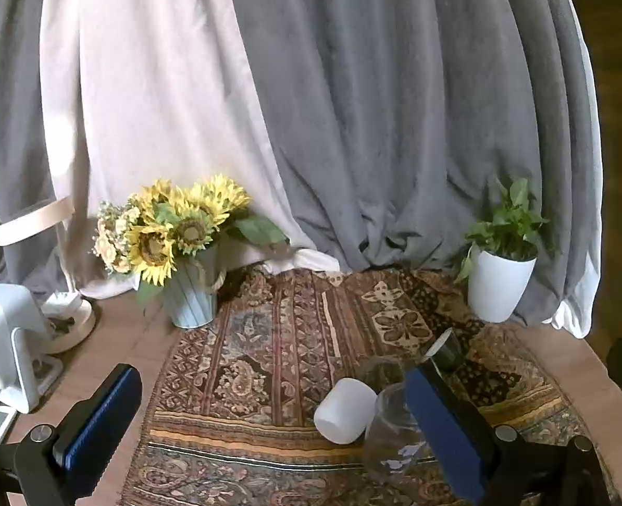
The white cup at (345, 417) and the white plant pot at (498, 286) differ in depth, and the closer of them is the white cup.
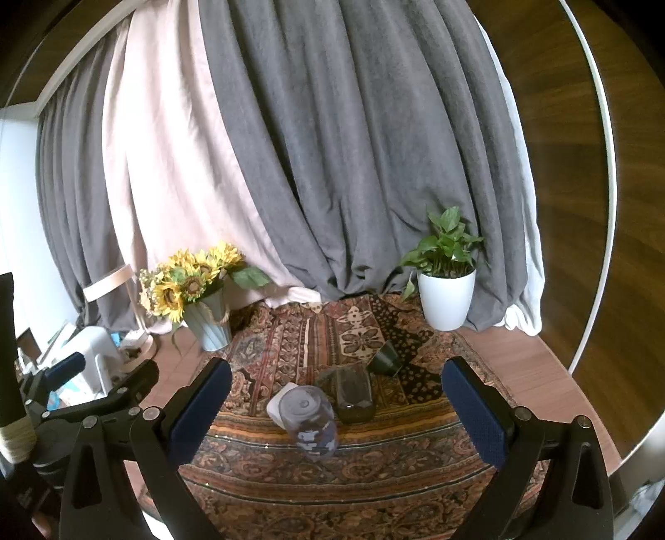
The patterned runner at (258, 465) and the round wooden table at (536, 366) differ in depth, and the closer of them is the patterned runner.
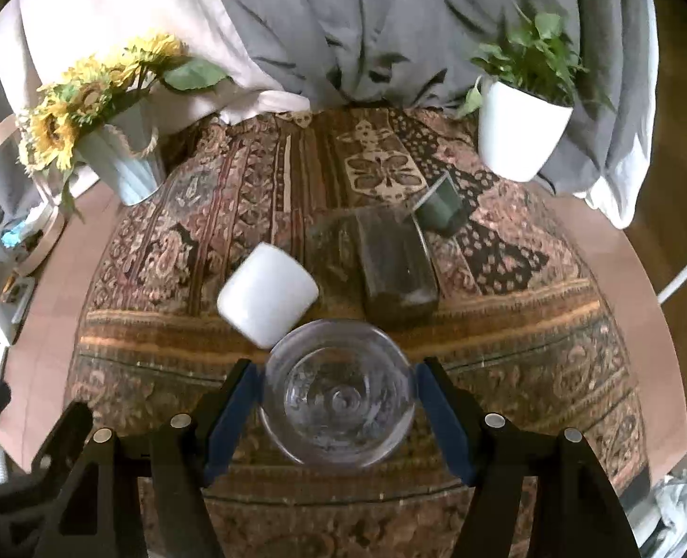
The point at (562, 156) and the point at (183, 141) differ in depth, and the closer of them is the point at (562, 156).
